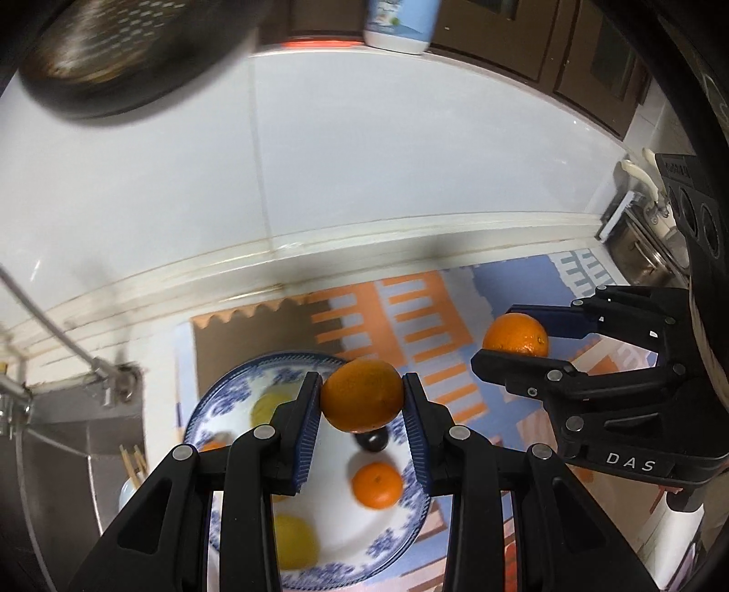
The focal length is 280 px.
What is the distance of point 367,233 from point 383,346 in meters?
0.127

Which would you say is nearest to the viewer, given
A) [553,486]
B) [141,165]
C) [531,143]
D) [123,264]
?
[553,486]

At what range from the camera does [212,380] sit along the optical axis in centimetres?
24.0

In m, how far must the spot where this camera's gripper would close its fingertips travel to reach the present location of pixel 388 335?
0.161

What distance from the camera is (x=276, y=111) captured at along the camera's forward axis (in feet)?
0.553

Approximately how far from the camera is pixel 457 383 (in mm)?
264

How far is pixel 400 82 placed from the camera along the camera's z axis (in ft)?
0.570

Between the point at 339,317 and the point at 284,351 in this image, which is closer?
the point at 284,351

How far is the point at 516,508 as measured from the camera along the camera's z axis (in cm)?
5.5

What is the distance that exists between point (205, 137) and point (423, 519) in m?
0.348

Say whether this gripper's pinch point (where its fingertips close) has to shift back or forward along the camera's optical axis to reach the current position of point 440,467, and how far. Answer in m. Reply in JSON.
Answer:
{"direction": "back", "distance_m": 0.062}

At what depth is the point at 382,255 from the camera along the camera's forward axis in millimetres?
330

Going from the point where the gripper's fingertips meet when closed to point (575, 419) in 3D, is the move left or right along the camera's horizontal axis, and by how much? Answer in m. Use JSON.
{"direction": "right", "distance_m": 0.073}

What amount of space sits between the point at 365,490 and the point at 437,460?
13.8 centimetres

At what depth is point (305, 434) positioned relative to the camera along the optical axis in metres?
0.082

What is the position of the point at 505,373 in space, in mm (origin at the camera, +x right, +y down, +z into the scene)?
(71, 32, 122)

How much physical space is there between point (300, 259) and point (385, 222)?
0.342 feet

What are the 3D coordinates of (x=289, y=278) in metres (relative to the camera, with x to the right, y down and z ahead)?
(-0.081, -0.035, 0.307)

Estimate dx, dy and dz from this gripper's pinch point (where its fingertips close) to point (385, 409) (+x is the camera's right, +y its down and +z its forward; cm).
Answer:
(1.0, 0.4, -2.6)

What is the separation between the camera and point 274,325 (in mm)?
278

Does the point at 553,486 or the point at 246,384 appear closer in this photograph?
the point at 553,486

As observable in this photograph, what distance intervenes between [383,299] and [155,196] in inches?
10.14

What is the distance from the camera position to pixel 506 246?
0.395 m

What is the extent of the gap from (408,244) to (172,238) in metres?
0.265

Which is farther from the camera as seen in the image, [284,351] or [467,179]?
[467,179]

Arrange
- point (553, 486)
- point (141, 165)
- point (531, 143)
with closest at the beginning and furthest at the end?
point (553, 486), point (141, 165), point (531, 143)

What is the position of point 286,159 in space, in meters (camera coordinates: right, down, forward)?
(-0.063, -0.127, 0.207)
